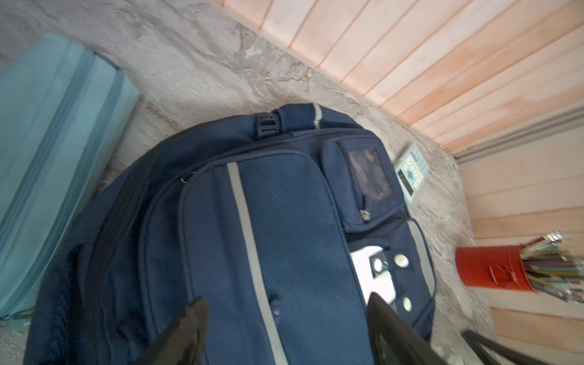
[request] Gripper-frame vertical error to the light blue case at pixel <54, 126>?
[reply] Up: 5.7 centimeters.
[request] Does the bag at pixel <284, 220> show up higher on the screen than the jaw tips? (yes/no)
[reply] Yes.
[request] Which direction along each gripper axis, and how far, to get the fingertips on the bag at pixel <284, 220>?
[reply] Right: 0.1 centimeters, then down: 3.3 centimeters, then forward: 11.0 centimeters.
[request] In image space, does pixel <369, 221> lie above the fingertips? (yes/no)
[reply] Yes.
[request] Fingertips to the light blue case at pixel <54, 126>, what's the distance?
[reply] Approximately 21.7 centimeters.
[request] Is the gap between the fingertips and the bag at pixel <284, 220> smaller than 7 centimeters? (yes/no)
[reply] No.
